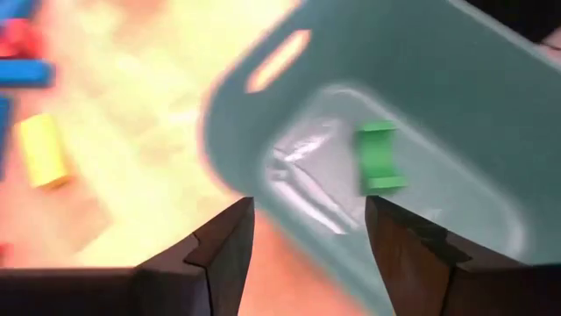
> According to the camera on the gripper, do we move up or down to point at the teal bin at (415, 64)? Format: JSON
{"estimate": "up"}
> How far left or right of the fingertips is the yellow bar? I need it in centimetres. Format: JSON Count right as positive.
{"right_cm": -24.8}
> Determine the left-right offset of the teal bin from the fingertips. I need it in centimetres. Format: JSON Count right as positive.
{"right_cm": 10.7}
